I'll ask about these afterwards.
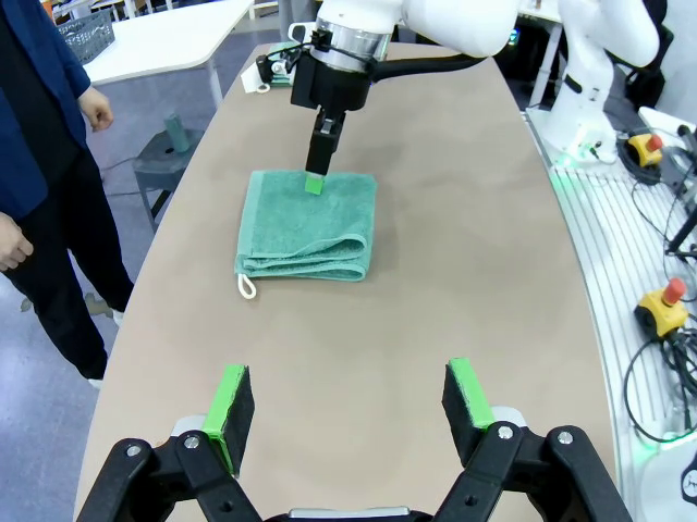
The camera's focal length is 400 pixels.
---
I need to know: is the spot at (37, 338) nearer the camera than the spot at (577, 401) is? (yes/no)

No.

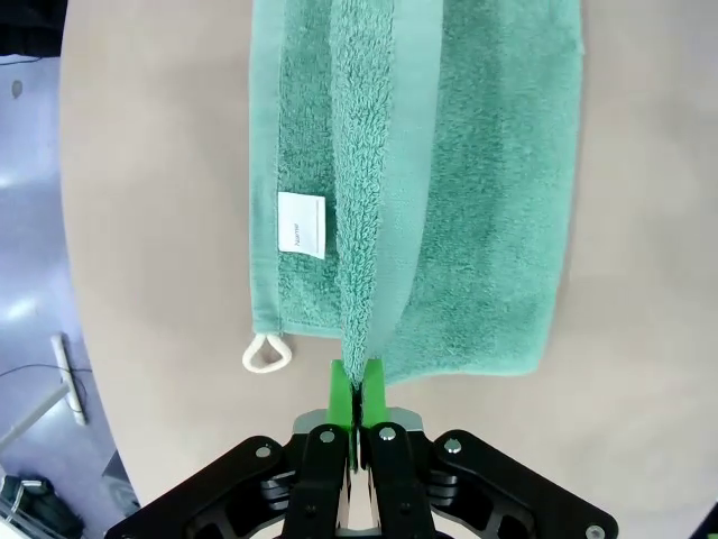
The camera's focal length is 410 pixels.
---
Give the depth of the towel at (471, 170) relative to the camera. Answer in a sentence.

The z-distance from the camera to the towel at (471, 170) is 19 centimeters.

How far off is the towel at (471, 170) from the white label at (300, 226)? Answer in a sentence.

A straight line from the white label at (300, 226) to the towel at (471, 170) would be 9 centimeters long.

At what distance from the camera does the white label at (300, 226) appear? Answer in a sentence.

Measured from the camera, the white label at (300, 226) is 21 centimeters away.

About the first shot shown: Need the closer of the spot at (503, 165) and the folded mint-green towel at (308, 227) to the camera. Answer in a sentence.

Comparing the spot at (503, 165) and the folded mint-green towel at (308, 227), the smaller distance from the camera belongs to the folded mint-green towel at (308, 227).

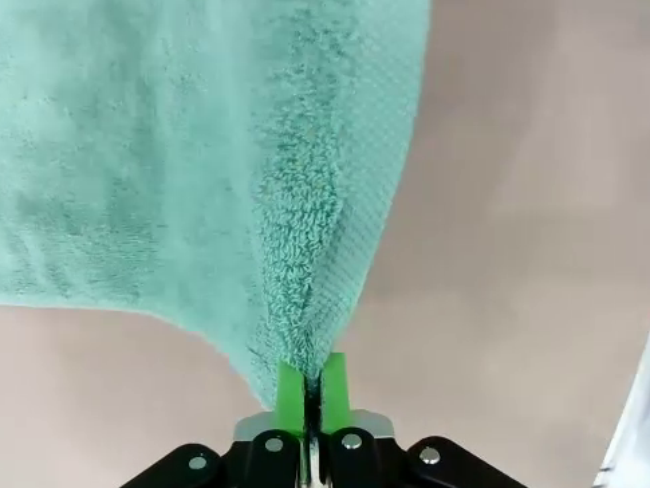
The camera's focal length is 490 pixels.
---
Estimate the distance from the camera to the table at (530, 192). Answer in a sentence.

The camera sees the table at (530, 192) at a depth of 22 centimeters.

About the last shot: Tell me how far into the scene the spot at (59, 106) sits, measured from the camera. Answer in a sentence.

The camera is separated from the spot at (59, 106) by 21 centimeters.

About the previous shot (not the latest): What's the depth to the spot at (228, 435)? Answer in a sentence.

Along the camera's viewing axis, the spot at (228, 435) is 27 centimeters out.

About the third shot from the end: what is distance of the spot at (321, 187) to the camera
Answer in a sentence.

The camera sees the spot at (321, 187) at a depth of 51 centimeters.

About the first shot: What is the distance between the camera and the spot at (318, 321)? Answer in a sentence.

The camera is separated from the spot at (318, 321) by 45 centimeters.

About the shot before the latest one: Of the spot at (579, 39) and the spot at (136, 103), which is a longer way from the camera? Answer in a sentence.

Between the spot at (579, 39) and the spot at (136, 103), the more distant from the lens is the spot at (136, 103).

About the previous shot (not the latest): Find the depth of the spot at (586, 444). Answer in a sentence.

The camera sees the spot at (586, 444) at a depth of 24 centimeters.

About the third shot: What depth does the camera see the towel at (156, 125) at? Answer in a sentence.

The distance from the camera to the towel at (156, 125) is 21 centimeters.

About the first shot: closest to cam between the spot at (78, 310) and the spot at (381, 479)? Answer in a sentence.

Looking at the spot at (78, 310) and the spot at (381, 479), what sits nearer the lens is the spot at (381, 479).

